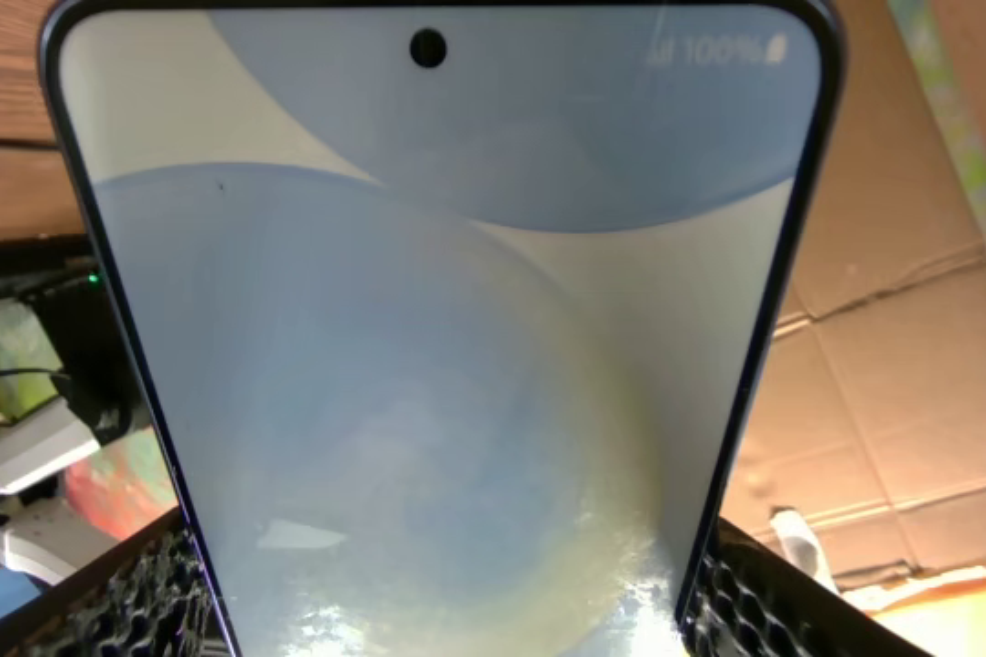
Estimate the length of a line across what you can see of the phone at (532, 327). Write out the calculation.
Real size ≈ 7.5 cm
Edge pixels: (123, 327), (771, 327)
Size in the image = 771 - 123 = 648 px
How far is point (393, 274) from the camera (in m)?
0.066
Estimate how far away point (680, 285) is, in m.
0.065
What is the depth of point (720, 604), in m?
0.083
